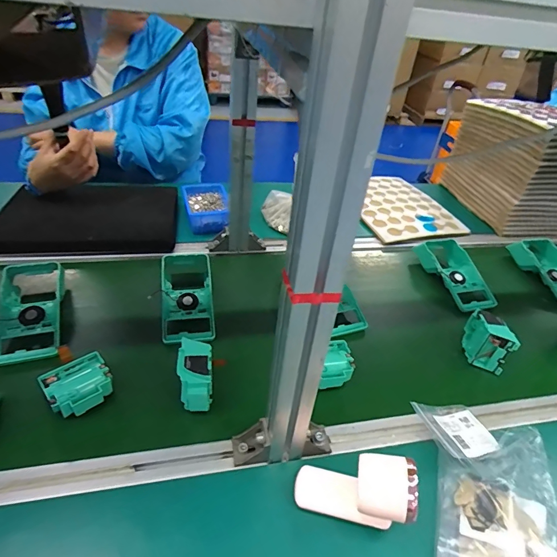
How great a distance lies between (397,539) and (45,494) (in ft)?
1.250

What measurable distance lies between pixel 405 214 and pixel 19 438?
2.858ft

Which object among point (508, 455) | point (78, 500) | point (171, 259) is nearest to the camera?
point (78, 500)

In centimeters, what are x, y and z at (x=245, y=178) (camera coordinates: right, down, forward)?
(-6.1, -18.3, 72.0)

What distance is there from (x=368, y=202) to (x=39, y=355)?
786 millimetres

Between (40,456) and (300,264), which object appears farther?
(40,456)

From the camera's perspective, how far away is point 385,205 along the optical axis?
1004mm

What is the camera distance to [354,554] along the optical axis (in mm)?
401

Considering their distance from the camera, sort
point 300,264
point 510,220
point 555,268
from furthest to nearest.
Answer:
point 510,220
point 555,268
point 300,264

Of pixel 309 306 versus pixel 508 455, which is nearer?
pixel 309 306

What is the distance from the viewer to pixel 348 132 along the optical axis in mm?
237

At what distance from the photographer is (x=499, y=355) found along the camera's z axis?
0.611m

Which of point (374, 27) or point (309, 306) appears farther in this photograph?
point (309, 306)

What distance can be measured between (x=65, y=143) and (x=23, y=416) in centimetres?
57.6

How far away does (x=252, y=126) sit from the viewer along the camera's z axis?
2.230 feet

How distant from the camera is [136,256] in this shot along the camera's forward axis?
81.1 cm

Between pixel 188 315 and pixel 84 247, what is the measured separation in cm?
31.1

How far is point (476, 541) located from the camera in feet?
1.327

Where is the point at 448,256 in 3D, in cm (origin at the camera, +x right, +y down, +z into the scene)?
(36.7, -4.9, 84.6)

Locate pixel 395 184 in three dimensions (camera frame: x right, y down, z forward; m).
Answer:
(0.333, -0.268, 1.116)

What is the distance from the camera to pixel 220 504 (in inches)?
17.00

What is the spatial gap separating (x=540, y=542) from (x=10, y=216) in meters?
1.076

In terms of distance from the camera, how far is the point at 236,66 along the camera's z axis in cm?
61.3
